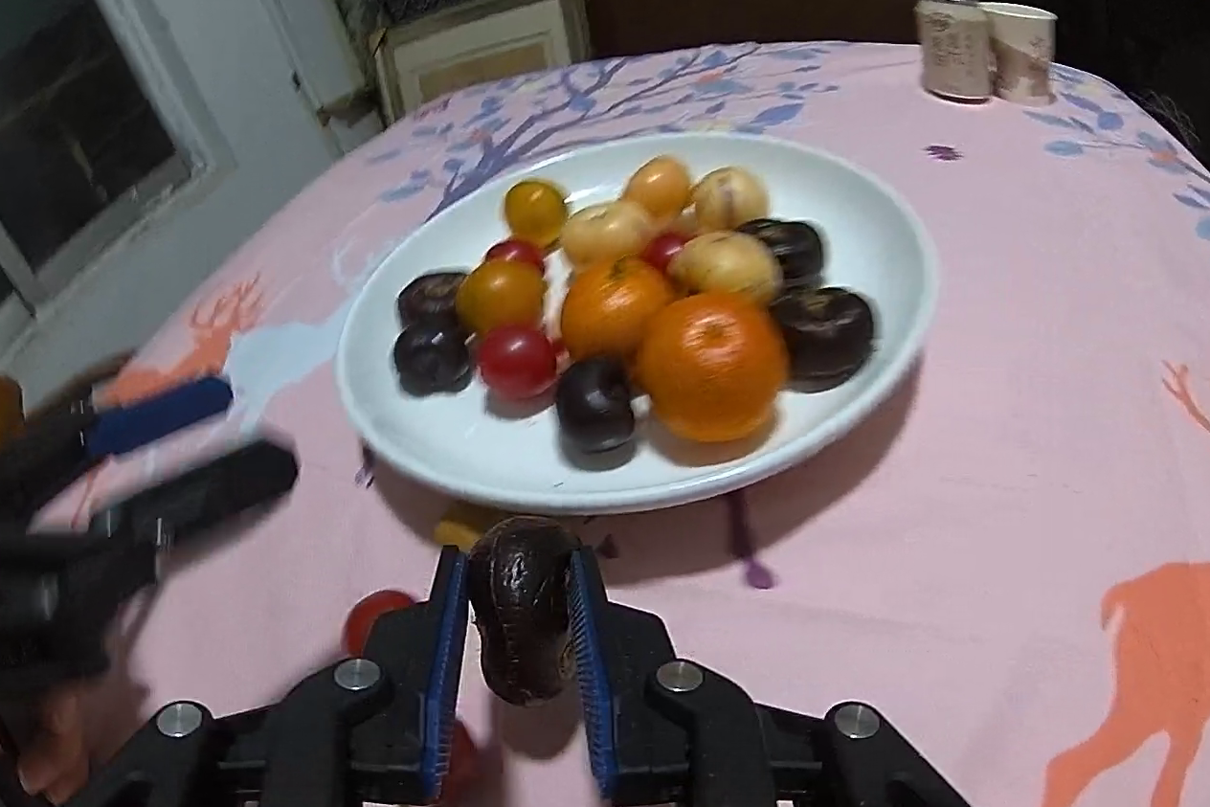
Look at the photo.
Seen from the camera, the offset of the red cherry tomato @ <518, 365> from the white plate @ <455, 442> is 2.4 centimeters right, 2.9 centimeters up and 1.2 centimeters back.
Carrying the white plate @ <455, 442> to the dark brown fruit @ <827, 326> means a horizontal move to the right in the frame.
